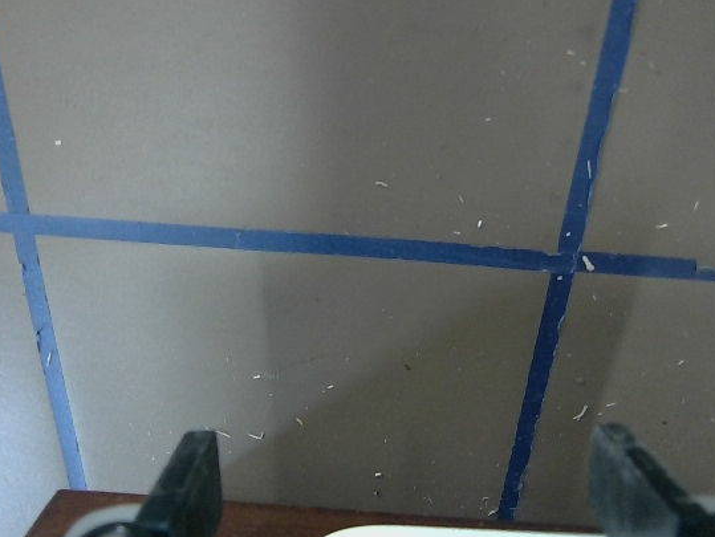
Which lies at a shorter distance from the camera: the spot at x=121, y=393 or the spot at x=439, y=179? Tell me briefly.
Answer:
The spot at x=439, y=179 sits closer.
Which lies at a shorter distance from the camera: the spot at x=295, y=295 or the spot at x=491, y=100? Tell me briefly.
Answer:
The spot at x=491, y=100 sits closer.
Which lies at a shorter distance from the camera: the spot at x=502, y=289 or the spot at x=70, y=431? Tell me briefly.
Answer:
The spot at x=502, y=289 sits closer.
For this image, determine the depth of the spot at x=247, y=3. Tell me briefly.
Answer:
Estimated at 23.0 cm.
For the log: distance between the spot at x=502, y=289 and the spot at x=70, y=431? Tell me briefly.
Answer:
Best guess: 23.7 cm.
